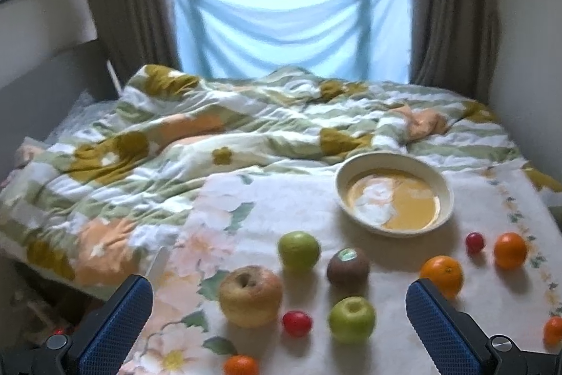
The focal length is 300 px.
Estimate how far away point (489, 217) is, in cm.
41.9
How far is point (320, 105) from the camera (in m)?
1.213
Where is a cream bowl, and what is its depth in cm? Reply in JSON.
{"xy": [394, 194], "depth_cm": 47.5}
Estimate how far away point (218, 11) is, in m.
1.416
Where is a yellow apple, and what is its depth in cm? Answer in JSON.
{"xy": [251, 296], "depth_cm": 29.4}
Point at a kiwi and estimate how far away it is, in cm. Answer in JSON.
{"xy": [347, 267], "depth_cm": 33.6}
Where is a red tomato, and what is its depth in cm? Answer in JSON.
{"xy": [296, 322], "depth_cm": 30.5}
